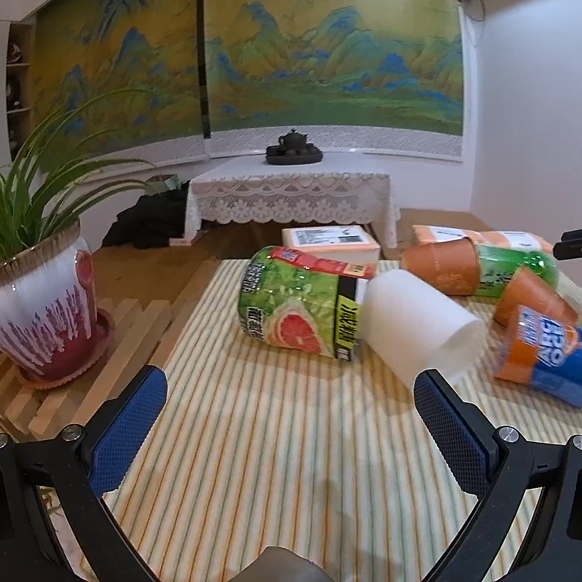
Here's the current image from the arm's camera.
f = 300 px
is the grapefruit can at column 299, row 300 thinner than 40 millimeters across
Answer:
Nope
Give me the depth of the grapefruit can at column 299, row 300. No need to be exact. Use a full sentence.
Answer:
The grapefruit can at column 299, row 300 lies at roughly 221 millimeters from the camera.
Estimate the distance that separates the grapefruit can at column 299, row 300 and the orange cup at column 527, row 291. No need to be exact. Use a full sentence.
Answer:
In the real scene, the grapefruit can at column 299, row 300 and the orange cup at column 527, row 291 are separated by 225 millimeters, point to point.
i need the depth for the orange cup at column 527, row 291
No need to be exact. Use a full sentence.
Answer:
The orange cup at column 527, row 291 lies at roughly 228 millimeters from the camera.
